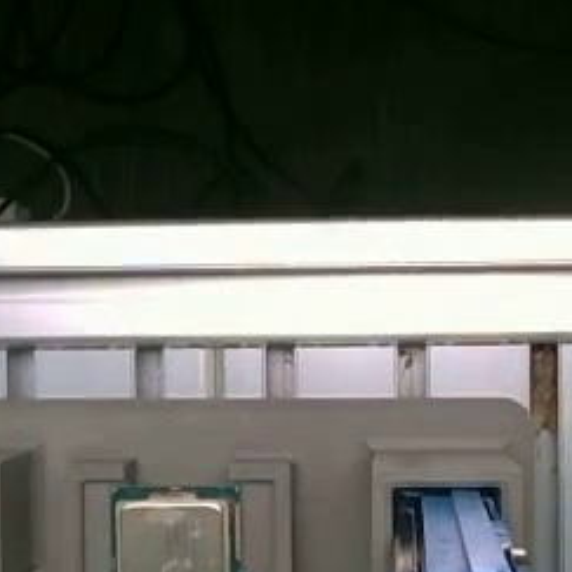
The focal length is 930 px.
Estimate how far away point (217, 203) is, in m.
1.113
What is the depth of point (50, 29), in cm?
111.6
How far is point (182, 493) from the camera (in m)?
0.265
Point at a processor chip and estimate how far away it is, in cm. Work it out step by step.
Pixel: (175, 535)
Edge pixels: (114, 551), (236, 551)
Size in the image = 236 - 114 = 122 px
Physical size: about 3.5 cm
Depth = focal length * physical size / size in the image = 930 * 3.5 / 122 = 26.7 cm
